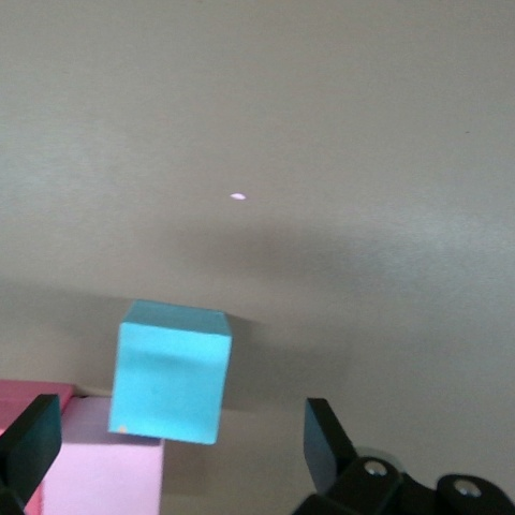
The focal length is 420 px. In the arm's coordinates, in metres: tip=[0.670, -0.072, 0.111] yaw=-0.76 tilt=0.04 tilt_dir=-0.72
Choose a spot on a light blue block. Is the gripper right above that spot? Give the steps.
Light blue block: at (174, 348)
Spot straight below the gripper: (185, 369)
Error right in the image ≈ -0.005 m
Error up in the image ≈ 0.012 m
Image right, in the arm's axes = (cos(yaw), sin(yaw)) = (cos(-0.76), sin(-0.76)) = (0.725, -0.689)
Image up, in the arm's axes = (-sin(yaw), cos(yaw)) = (0.689, 0.725)
Move = error right × image right + error up × image up = -0.005 × (0.725, -0.689) + 0.012 × (0.689, 0.725) = (0.005, 0.012) m
Goal = tip + move = (0.670, -0.072) + (0.005, 0.012) = (0.675, -0.060) m
Length of the move = √(0.005² + 0.012²) = 0.013 m
Lined up (within 0.02 m)? 0.013 < 0.02, so yes
